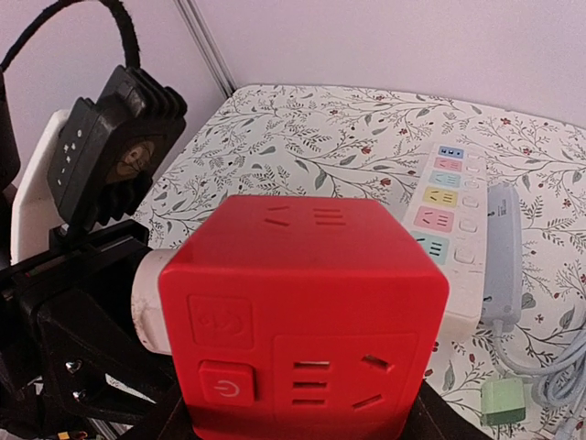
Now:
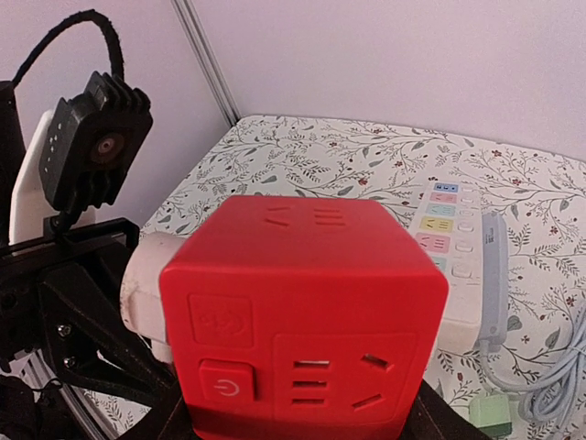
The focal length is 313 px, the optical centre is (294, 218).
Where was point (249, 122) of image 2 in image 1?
[245, 92]
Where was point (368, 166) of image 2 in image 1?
[371, 134]
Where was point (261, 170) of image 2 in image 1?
[259, 140]
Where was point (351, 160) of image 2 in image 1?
[353, 128]
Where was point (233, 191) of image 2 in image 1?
[230, 163]
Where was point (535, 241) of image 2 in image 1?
[548, 214]
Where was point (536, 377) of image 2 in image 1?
[550, 359]
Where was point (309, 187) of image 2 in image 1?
[310, 157]
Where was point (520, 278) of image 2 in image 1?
[533, 253]
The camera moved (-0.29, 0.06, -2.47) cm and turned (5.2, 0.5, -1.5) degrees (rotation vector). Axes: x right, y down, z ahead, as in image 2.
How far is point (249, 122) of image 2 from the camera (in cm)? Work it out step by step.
Match in image 1: (245, 92)
Lens distortion: too large to triangulate
Depth by eye ≈ 75.4 cm
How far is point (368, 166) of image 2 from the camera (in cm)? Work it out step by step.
Match in image 1: (371, 134)
Lens distortion: small
Without the rotation = (371, 134) rotated by (-5.2, -0.5, 1.5) degrees = (368, 166)
Shift in x = 368 − 368 = 0 px, too small to triangulate
Depth by eye ≈ 53.2 cm
